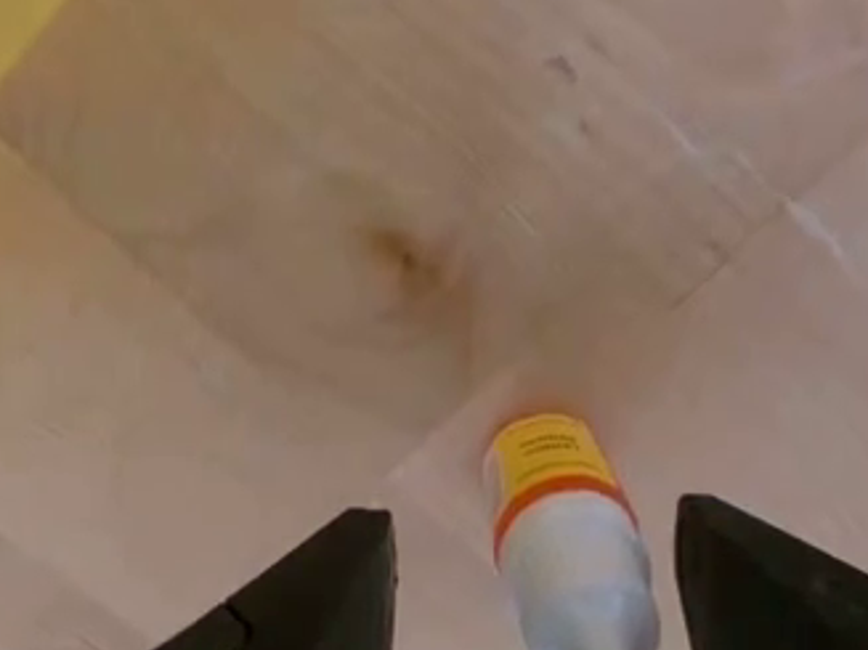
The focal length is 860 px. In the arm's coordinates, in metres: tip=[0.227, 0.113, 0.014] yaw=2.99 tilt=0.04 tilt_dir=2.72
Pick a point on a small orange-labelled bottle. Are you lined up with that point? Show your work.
Small orange-labelled bottle: pixel (564, 550)
Going straight down, the gripper lands at: (539, 526)
Offset right in the image ~ 0.002 m
Offset up in the image ~ 0.003 m
Image right, in the arm's axes = (cos(yaw), sin(yaw)) = (cos(2.99), sin(2.99)) = (-0.989, 0.151)
Image up, in the arm's axes = (-sin(yaw), cos(yaw)) = (-0.151, -0.989)
Move = offset right * image right + offset up * image up = 0.002 * (-0.989, 0.151) + 0.003 * (-0.151, -0.989) = (-0.002, -0.003) m
Target = tip + move = (0.227, 0.113) + (-0.002, -0.003) = (0.225, 0.110) m
Length of the move = sqrt((-0.002)**2 + (-0.003)**2) = 0.004 m
Lined up (within 0.02 m)? 0.004 < 0.02, so yes
